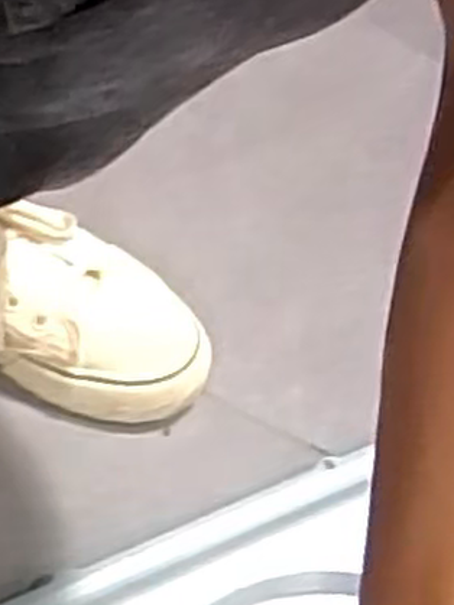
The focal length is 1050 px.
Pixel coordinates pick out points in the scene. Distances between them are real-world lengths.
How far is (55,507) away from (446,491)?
0.334 meters

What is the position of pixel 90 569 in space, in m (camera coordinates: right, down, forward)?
(-0.065, 0.127, 0.486)

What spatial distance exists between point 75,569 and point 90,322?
13.2cm

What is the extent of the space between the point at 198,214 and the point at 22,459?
19.5 cm

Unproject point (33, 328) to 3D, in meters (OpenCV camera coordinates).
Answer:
(-0.099, 0.013, 0.534)

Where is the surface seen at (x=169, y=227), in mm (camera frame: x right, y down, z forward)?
(-34, -43, 626)

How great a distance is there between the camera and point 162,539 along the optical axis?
1.660 ft

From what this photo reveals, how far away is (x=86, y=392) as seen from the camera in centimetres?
54.4

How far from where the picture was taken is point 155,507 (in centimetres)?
52.0

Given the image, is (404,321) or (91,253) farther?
(91,253)

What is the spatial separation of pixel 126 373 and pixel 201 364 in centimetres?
4.2

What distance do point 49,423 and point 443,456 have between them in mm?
363

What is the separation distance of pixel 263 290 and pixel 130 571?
209 millimetres

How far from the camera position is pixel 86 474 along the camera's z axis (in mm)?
524

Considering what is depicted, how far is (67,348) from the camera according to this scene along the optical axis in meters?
0.539

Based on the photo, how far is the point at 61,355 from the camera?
1.774ft

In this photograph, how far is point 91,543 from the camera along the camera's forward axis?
1.625 feet

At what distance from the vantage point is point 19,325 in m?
0.533

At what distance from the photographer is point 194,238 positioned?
2.073ft
